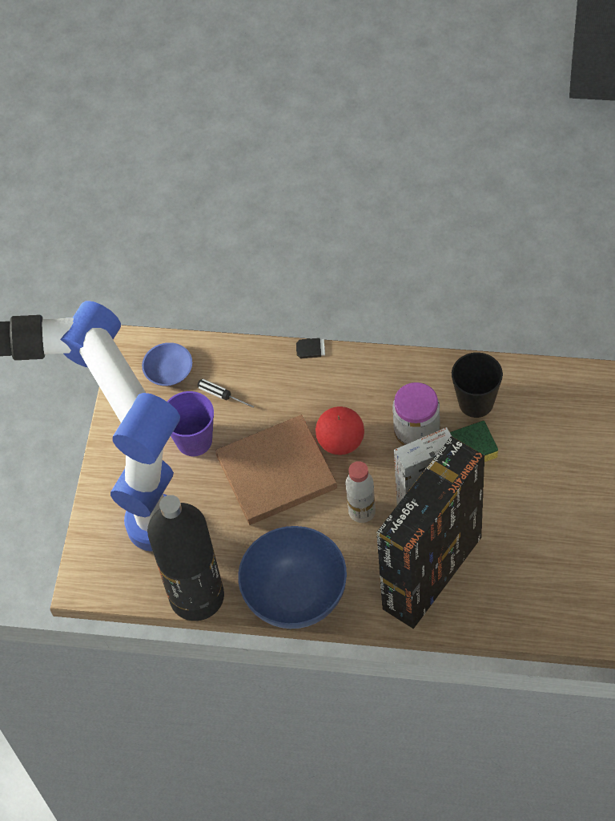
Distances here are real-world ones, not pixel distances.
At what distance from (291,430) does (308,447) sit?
0.142 ft

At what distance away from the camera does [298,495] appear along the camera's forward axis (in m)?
2.805

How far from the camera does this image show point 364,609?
8.917 feet

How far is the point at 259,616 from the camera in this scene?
8.711 feet

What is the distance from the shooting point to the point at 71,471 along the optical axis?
3.848 metres

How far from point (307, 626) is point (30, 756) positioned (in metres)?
0.468

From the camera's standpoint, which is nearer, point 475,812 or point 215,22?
point 475,812

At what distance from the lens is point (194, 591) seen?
2.636 m

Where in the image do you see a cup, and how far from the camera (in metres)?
(476, 383), 2.896 metres

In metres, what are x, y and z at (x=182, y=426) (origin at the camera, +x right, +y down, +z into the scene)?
(-0.209, 0.027, 2.896)

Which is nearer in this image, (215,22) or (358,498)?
(358,498)

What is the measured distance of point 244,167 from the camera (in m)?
4.253

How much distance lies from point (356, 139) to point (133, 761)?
81.73 inches

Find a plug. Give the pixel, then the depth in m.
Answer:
(310,348), 2.964 m

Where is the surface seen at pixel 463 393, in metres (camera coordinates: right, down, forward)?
(0.252, -0.028, 2.805)

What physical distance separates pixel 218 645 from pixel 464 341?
0.908 m

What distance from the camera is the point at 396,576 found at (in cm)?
256.7

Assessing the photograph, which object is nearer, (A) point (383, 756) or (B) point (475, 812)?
(A) point (383, 756)

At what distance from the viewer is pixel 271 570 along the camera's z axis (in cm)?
275.1
